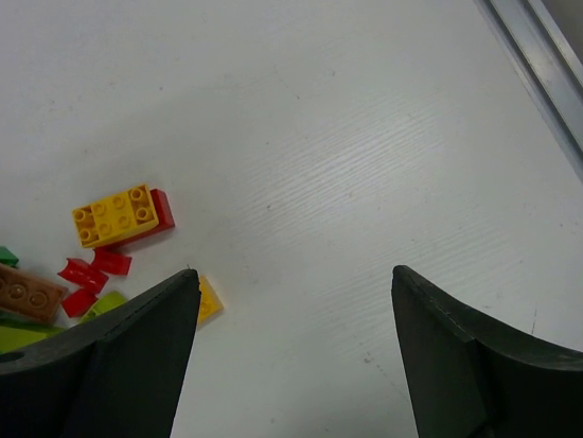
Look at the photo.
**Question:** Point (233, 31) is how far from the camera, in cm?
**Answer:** roughly 38.1 cm

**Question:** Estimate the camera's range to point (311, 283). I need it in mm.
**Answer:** roughly 342 mm

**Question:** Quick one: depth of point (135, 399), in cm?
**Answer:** roughly 9.6 cm

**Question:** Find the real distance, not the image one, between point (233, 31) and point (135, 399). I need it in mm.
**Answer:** roughly 355 mm

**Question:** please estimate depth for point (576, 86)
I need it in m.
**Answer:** roughly 0.352 m

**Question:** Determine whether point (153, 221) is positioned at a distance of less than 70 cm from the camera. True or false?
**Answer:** true

